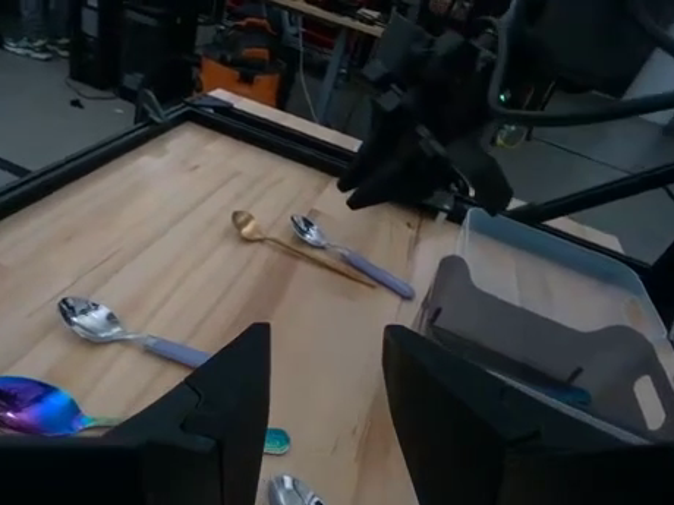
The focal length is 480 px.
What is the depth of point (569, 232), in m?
0.767
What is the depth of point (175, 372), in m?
0.368
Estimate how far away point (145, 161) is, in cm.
61.7
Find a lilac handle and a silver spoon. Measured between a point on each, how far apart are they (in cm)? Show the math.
Lilac handle: at (356, 261), depth ≈ 54.3 cm
Silver spoon: at (308, 232), depth ≈ 55.9 cm
Offset in the image plane ≈ 6.5 cm
Depth offset = 55.9 − 54.3 = 1.6 cm
Distance = √(offset in the image plane² + depth offset²) = √(6.5² + 1.6²) = 6.7 cm
